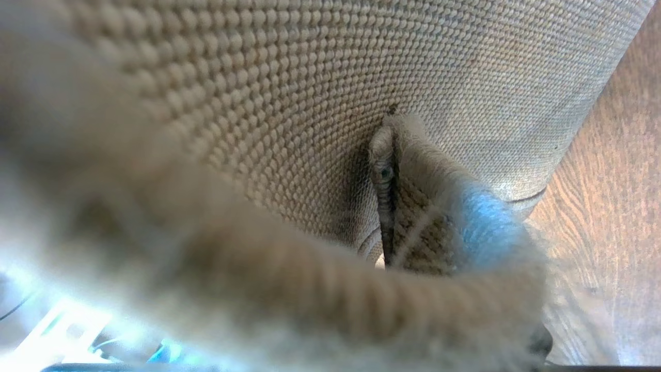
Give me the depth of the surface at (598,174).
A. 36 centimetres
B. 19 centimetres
A.

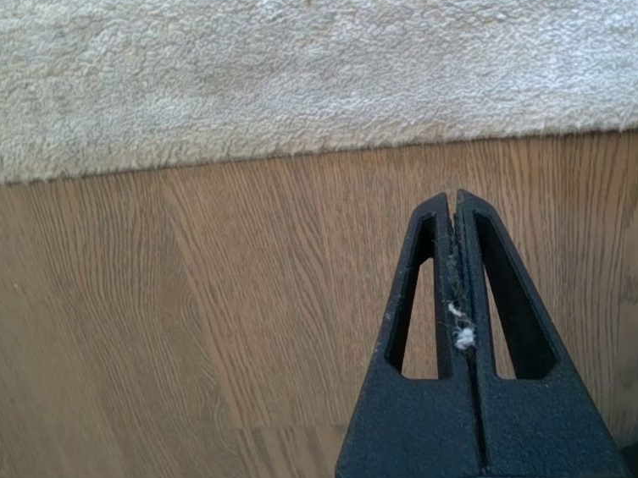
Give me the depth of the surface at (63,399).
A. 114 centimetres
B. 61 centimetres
B.

